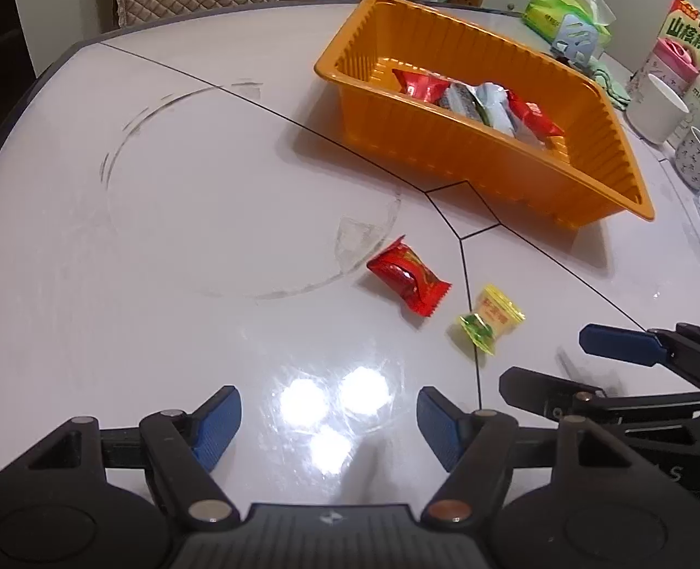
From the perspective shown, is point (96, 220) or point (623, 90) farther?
point (623, 90)

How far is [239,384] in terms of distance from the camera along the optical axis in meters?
0.199

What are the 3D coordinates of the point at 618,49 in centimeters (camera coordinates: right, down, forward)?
(90.0, -78.2, 97.1)

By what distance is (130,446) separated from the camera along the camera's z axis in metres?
0.082

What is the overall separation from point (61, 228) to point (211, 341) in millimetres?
135

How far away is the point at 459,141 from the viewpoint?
26.8cm

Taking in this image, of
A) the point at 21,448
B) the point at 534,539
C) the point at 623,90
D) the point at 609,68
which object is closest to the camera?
the point at 534,539

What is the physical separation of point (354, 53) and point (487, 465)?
0.309m

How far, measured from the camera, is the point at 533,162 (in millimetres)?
259

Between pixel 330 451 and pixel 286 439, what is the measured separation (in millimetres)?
23

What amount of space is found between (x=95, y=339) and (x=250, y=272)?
0.099 meters

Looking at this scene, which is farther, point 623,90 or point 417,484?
point 623,90

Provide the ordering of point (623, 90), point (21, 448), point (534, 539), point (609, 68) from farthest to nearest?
point (609, 68)
point (623, 90)
point (21, 448)
point (534, 539)

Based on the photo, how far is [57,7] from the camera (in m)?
0.743

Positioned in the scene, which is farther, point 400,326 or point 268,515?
point 400,326

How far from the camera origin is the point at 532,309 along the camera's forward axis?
0.263m

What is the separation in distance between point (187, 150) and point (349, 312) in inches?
6.64

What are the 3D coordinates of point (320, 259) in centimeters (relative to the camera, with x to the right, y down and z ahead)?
(-1.8, -1.5, 24.6)

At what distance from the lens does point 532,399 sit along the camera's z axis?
0.170 m

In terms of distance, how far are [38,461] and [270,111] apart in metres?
0.307

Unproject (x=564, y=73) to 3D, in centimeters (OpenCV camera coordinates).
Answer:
(23.2, -22.7, 35.3)

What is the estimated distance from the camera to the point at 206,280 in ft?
0.736

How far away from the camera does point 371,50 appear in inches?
13.62
